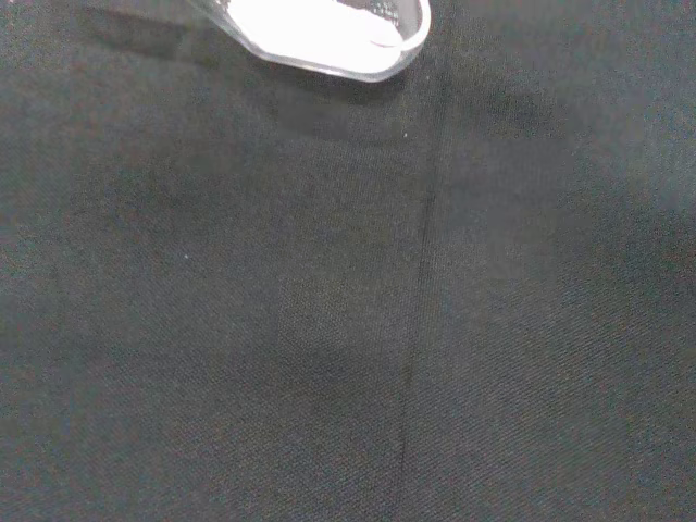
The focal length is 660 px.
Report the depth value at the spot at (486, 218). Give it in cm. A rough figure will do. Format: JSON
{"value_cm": 19}
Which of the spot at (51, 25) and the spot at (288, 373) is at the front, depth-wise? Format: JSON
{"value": "spot at (288, 373)"}
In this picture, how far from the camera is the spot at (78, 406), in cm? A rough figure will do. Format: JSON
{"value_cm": 15}
